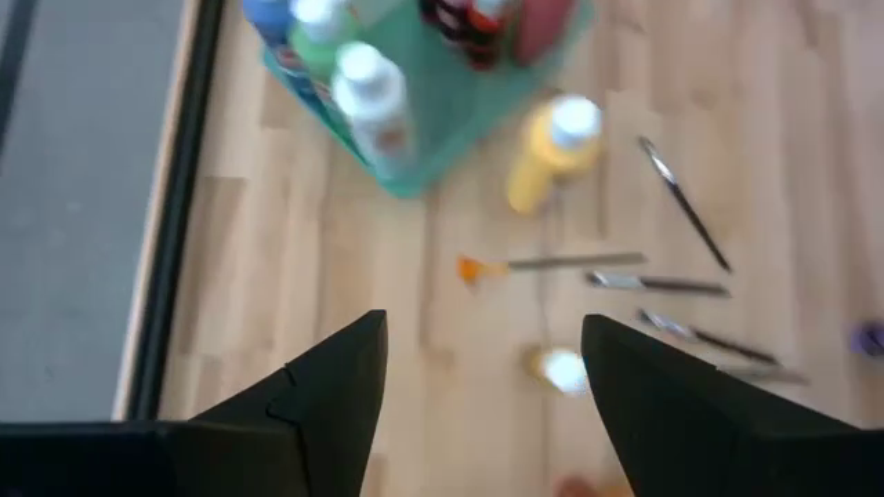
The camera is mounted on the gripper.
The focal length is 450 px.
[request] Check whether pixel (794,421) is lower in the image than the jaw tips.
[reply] Yes.
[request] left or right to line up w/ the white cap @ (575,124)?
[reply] Right, as far as I can tell.
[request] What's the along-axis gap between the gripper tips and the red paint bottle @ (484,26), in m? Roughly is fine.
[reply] 0.34 meters ahead.
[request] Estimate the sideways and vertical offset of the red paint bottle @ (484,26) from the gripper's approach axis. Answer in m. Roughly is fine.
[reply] It's 0.02 meters right and 0.11 meters up.
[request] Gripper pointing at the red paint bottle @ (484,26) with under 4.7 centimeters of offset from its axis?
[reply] No.
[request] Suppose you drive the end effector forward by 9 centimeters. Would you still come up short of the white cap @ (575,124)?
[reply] Yes.
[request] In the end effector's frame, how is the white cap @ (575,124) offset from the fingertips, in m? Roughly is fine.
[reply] The gripper should go 0.07 meters right, 0.04 meters up and 0.19 meters forward.
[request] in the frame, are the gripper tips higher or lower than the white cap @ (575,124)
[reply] In the frame, the gripper tips appear lower than the white cap @ (575,124).
